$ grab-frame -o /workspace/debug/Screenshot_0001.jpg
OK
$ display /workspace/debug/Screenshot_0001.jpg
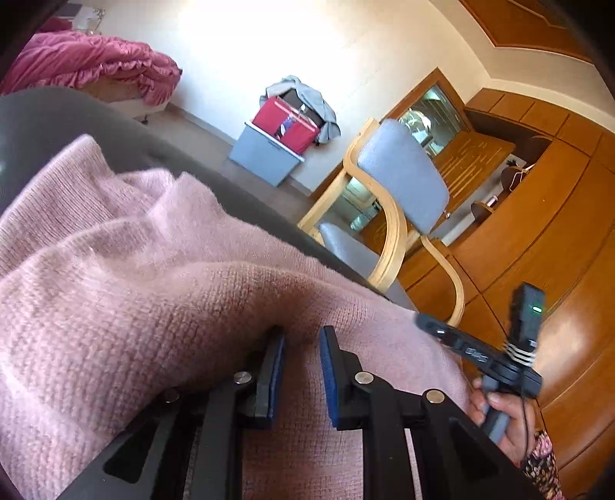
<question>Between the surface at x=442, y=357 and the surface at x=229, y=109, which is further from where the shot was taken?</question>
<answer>The surface at x=229, y=109</answer>
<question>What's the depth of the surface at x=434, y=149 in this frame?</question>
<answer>2.26 m</answer>
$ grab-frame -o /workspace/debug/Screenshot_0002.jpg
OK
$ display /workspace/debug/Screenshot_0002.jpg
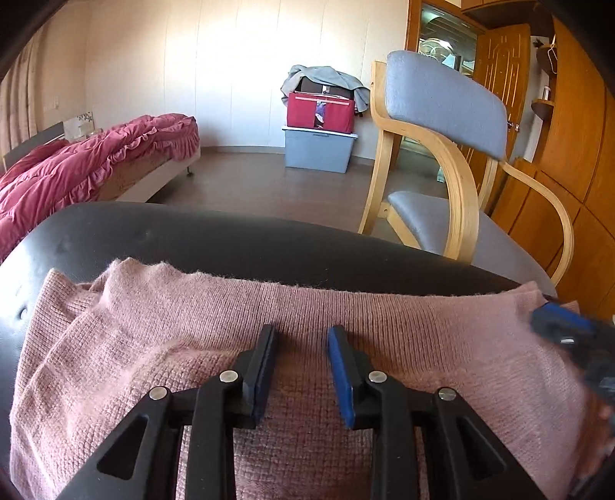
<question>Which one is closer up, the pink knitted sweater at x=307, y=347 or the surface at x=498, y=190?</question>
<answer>The pink knitted sweater at x=307, y=347</answer>
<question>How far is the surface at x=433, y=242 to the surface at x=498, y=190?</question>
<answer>1.54 m</answer>
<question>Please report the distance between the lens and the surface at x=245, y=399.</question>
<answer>0.06 m</answer>
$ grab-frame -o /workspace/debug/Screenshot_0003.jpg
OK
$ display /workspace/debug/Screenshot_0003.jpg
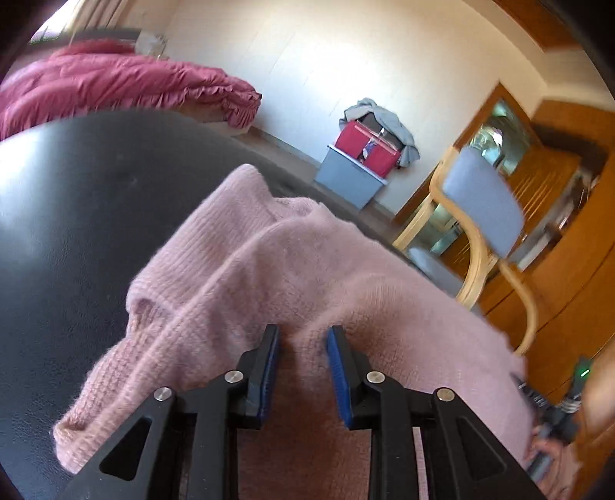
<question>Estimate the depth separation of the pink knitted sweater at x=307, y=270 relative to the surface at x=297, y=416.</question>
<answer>0.05 m</answer>
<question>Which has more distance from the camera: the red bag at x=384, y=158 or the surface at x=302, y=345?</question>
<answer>The red bag at x=384, y=158</answer>
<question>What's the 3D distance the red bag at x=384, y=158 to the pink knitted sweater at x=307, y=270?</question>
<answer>1.79 m</answer>
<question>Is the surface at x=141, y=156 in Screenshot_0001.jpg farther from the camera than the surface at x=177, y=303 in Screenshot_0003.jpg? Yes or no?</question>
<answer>Yes</answer>
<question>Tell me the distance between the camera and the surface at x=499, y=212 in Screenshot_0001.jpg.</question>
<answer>1.07 m</answer>
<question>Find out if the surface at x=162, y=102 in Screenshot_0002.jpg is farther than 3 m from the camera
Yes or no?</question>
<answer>No</answer>
